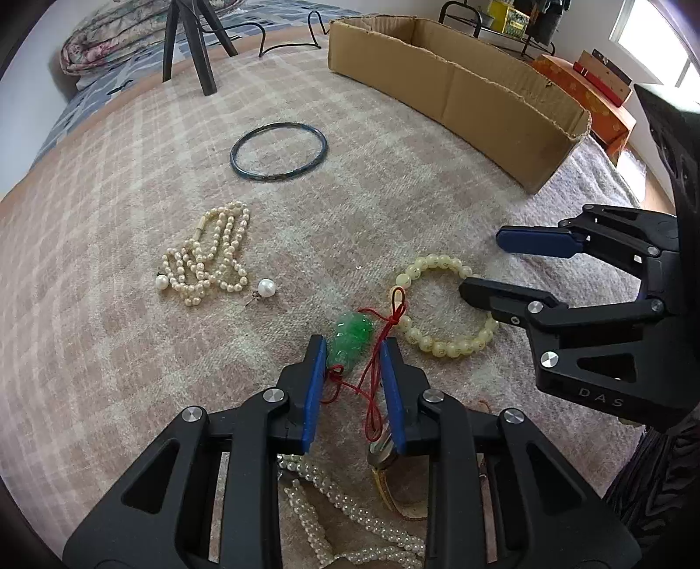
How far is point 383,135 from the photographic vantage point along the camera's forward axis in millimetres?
183

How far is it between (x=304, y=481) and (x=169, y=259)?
13.7 cm

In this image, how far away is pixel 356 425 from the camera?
0.107m

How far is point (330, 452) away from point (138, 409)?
0.103m

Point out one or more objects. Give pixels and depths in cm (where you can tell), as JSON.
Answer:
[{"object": "red cord", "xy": [376, 372]}, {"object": "yellow bead bracelet", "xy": [442, 346]}, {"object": "loose pearl earring", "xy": [265, 289], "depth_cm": 12.5}, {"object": "dark bangle", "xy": [280, 151]}, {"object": "pearl necklace", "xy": [210, 258]}, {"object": "green pendant", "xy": [350, 335], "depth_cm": 12.0}]

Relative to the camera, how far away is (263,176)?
0.515 ft

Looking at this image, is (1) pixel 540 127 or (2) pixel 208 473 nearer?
(2) pixel 208 473

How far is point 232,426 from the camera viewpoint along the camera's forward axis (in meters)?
0.065

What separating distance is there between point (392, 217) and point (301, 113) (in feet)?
0.419

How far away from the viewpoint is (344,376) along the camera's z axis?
0.115 meters

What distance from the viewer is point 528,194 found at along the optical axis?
17.6 centimetres

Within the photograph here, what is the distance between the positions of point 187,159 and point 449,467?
0.763 ft

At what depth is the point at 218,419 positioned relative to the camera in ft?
0.217

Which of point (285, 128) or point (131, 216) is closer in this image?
point (131, 216)

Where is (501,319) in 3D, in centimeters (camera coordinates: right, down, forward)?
(7.3, 2.1, 11.5)

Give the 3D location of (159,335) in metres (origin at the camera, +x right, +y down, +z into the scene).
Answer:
(-0.102, 0.032, 0.114)

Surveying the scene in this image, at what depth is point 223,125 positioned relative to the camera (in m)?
0.185
